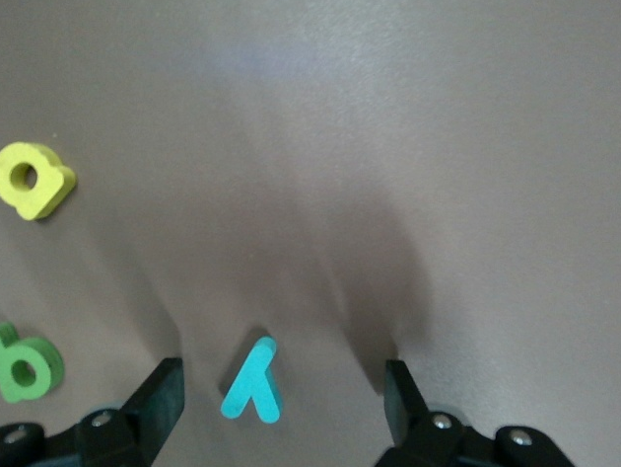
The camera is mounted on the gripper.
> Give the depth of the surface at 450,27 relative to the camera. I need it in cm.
13.1 centimeters
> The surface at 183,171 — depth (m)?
0.144 meters
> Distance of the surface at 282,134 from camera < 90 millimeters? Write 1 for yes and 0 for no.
0
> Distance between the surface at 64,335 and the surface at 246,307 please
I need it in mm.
79 millimeters
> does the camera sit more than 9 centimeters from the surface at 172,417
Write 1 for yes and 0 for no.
1
